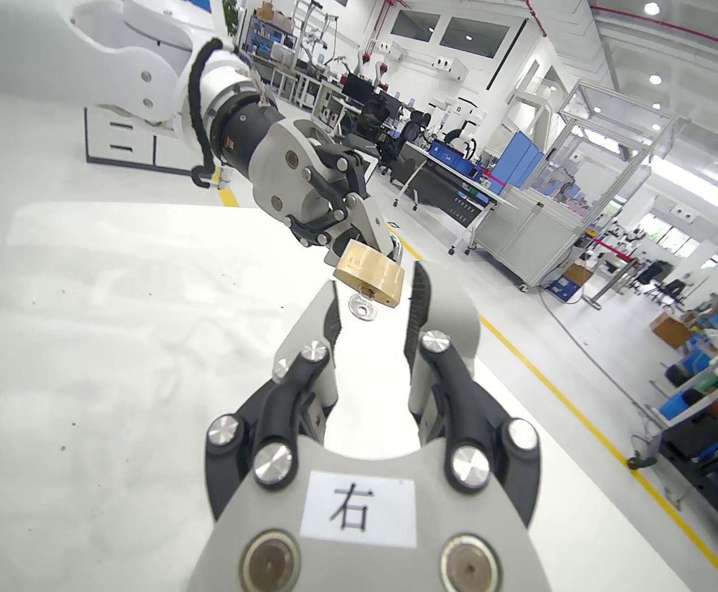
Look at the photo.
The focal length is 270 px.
what depth is the small brass padlock located at 370,272 at 0.17 m
Depth estimate for point 505,65, please. 4.81 m
Say which is nearer to the lens: point 315,270 or point 473,207. Point 315,270
For this image, determine the depth of point 154,177. 1.95 m
the depth at point 181,189? 1.96 m
Which one is deeper in the image, point 562,233 or point 330,220? Point 562,233
